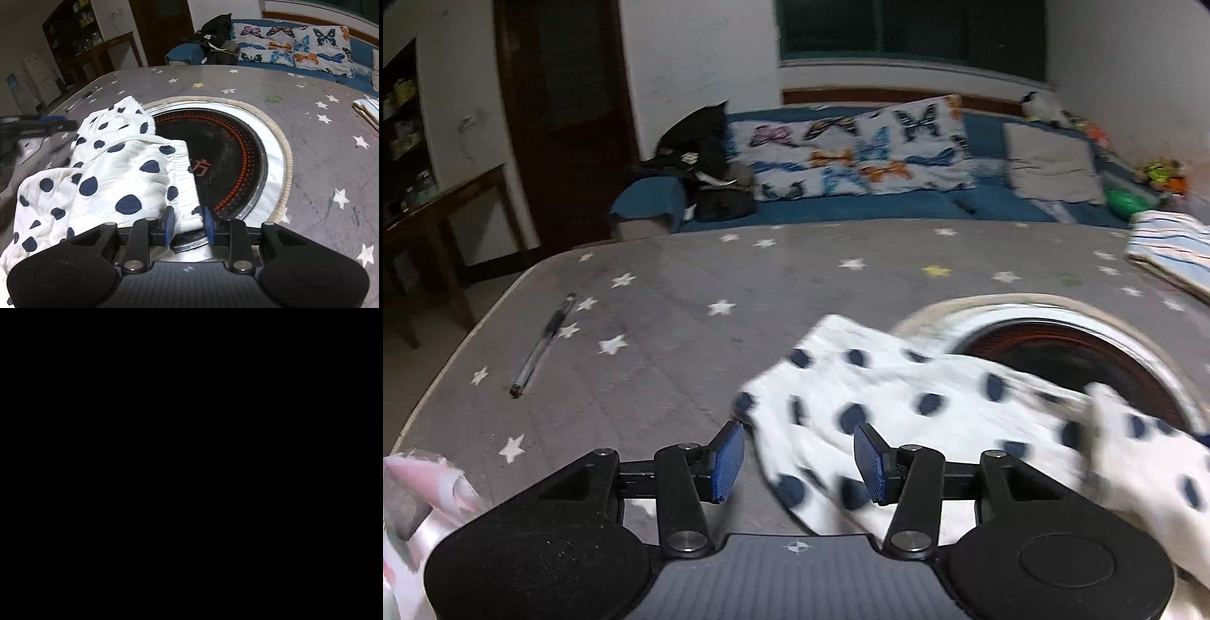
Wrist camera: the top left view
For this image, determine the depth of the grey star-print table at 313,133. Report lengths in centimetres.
21.2 centimetres
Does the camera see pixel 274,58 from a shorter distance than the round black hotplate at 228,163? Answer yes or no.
no
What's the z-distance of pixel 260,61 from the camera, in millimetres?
1293 millimetres
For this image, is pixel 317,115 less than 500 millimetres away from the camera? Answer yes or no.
yes
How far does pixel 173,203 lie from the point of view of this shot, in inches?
5.9 inches
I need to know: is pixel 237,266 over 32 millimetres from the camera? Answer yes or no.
yes
